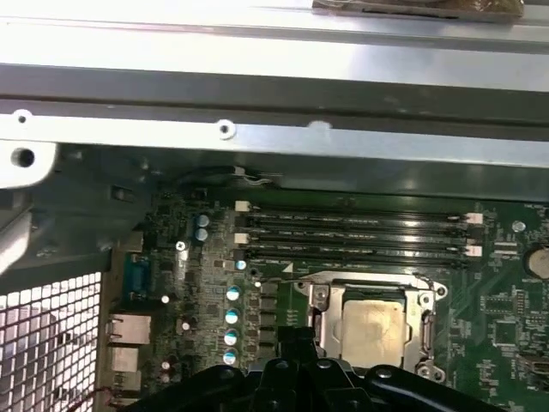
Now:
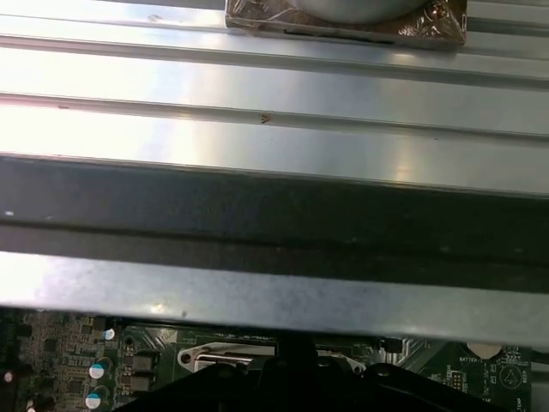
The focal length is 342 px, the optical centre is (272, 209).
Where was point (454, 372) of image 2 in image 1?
[518, 291]
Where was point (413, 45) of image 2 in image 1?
[475, 19]
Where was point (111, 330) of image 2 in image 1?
[243, 261]
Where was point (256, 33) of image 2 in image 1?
[337, 13]
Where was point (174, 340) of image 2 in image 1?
[290, 270]
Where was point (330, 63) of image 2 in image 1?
[402, 37]
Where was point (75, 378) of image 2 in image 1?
[212, 302]
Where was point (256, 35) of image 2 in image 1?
[337, 14]
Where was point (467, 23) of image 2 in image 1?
out of view
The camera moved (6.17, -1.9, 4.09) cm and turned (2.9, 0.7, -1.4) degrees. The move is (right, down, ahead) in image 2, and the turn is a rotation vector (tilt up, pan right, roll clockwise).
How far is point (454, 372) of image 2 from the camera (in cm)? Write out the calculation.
Same point in image 1: (518, 291)
Lens distortion: small
Corrected for the turn = (518, 291) rotated by (-2.9, -0.7, 1.4) degrees = (513, 315)
Shift in x = 513 - 454 = 59 px
Pixels from centre = 513 - 272 = 241 px
Depth = (focal length * move right - pixels from centre * move ahead) / shift = (342 * 6.17 - 241 * 4.09) / 59 = (2110.14 - 985.69) / 59 = 1124.45 / 59 = 19.1 cm
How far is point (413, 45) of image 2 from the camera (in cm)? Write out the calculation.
Same point in image 1: (475, 19)
Lens distortion: small
Corrected for the turn = (475, 19) rotated by (-2.9, -0.7, 1.4) degrees = (468, 47)
Shift in x = 468 - 413 = 55 px
Pixels from centre = 468 - 272 = 196 px
Depth = (focal length * move right - pixels from centre * move ahead) / shift = (342 * 6.17 - 196 * 4.09) / 55 = (2110.14 - 801.64) / 55 = 1308.5 / 55 = 23.8 cm
